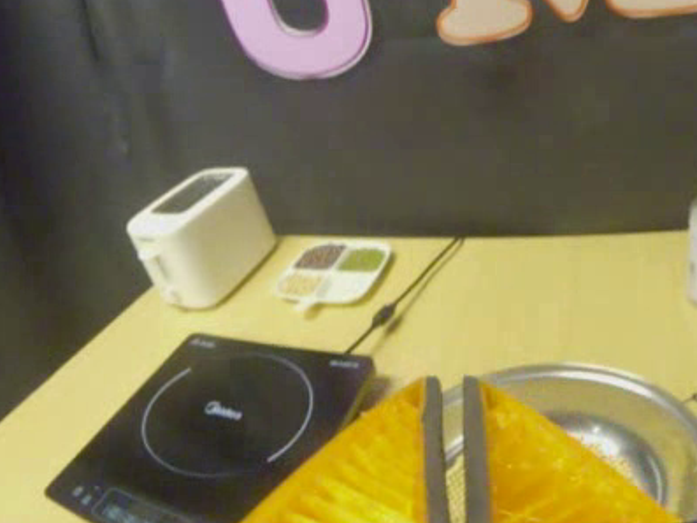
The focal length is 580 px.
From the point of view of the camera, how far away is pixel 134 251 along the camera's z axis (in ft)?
3.04

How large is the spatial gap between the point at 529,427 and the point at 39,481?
69.2cm

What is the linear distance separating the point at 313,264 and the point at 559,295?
379mm

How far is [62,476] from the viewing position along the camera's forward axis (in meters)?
0.50

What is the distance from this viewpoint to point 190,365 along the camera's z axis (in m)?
0.65

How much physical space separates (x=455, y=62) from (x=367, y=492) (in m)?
0.68

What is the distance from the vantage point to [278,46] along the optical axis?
2.478 feet

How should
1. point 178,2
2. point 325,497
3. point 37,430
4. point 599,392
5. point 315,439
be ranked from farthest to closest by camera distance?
1. point 178,2
2. point 37,430
3. point 315,439
4. point 599,392
5. point 325,497

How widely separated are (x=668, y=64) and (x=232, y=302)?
72.4 centimetres

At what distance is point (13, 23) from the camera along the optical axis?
0.74m

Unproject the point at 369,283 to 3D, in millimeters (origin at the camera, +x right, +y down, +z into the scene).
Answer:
(29, 36, 808)

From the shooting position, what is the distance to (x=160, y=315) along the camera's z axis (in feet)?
2.82

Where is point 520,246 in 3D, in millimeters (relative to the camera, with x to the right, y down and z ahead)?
(257, -21, 821)

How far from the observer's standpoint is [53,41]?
811mm

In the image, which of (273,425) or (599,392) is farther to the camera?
(273,425)

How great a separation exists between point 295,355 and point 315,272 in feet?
0.81

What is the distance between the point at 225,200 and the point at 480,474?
0.79 m

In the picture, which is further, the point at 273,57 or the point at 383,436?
the point at 273,57

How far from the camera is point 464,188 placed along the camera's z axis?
0.80 m

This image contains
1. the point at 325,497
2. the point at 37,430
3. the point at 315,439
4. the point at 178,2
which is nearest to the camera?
the point at 325,497

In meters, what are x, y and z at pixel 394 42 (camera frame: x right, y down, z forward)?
(0.055, -0.325, 0.691)

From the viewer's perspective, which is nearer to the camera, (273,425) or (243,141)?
(273,425)

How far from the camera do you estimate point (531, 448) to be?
110mm
